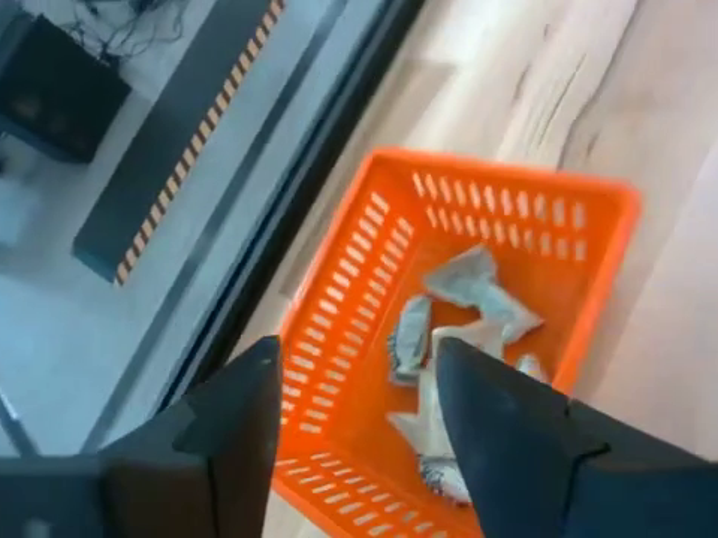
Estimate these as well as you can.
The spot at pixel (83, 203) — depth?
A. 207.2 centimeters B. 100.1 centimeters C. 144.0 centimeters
A
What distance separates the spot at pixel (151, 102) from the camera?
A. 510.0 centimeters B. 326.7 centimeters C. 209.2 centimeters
C
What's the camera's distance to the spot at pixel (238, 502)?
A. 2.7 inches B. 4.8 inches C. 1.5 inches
A
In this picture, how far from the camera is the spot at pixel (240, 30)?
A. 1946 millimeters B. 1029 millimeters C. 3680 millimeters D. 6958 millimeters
A
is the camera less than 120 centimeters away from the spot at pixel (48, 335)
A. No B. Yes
A
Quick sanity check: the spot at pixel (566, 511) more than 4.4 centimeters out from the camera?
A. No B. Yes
B
